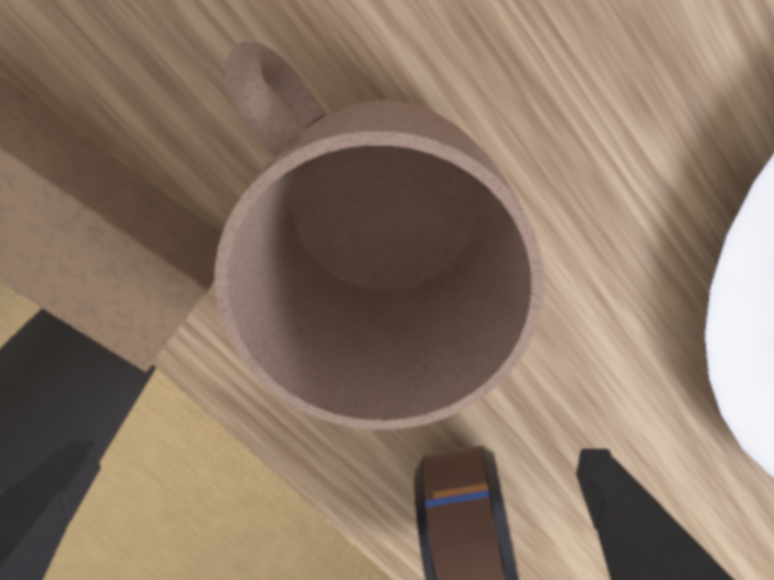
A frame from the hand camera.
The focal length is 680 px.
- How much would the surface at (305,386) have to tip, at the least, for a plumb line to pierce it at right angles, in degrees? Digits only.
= 90
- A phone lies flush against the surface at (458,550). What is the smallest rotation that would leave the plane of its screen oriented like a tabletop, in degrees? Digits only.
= 46
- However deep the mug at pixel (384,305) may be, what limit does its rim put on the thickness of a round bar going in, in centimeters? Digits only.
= 9
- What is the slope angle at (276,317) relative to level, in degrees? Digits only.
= 87
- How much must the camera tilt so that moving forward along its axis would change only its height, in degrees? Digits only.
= 25
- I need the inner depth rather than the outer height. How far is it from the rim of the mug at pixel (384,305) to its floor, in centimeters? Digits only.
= 8
